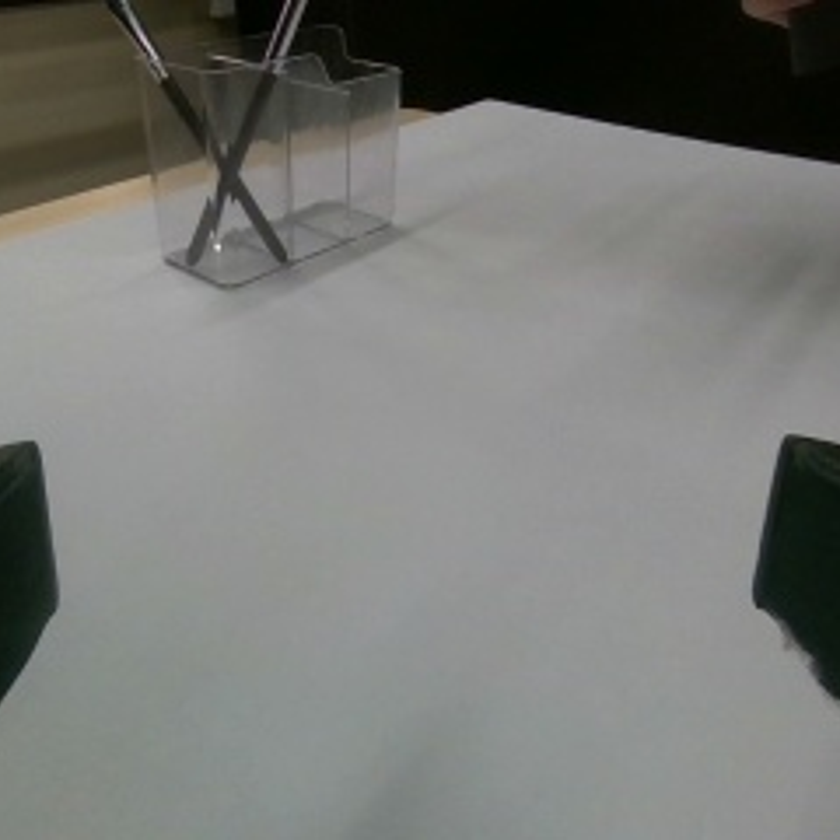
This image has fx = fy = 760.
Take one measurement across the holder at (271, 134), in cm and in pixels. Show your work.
True span ≈ 13.3 cm
Edges: (150, 174), (396, 139)
Apparent span = √((396 - 150)² + (174 - 139)²) = 248 px
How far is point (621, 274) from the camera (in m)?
0.39
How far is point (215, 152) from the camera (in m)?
0.34
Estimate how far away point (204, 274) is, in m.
0.38
